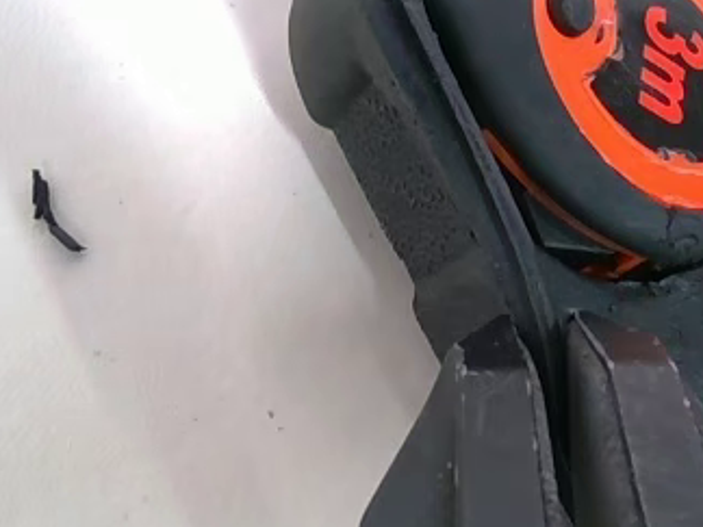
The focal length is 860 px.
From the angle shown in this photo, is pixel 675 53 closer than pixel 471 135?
No

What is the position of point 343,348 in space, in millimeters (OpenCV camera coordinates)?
(-1, 12, 123)

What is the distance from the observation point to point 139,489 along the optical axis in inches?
4.26

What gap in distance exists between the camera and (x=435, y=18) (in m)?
0.107

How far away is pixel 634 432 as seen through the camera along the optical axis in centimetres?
7.0

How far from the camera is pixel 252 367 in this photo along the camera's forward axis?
118 millimetres

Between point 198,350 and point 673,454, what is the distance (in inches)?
2.64

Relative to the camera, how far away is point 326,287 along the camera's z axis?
4.93 inches

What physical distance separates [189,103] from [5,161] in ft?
0.086

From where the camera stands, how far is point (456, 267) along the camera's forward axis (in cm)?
10.3

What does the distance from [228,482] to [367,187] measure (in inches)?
1.70

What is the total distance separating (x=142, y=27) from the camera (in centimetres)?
13.0

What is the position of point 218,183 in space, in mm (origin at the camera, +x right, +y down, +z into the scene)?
(-18, -11, 126)

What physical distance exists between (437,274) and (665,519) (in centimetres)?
5.1

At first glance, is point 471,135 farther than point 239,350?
No

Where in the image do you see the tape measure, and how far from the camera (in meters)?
(619, 81), 0.113 meters

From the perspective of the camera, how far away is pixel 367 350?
0.124 metres
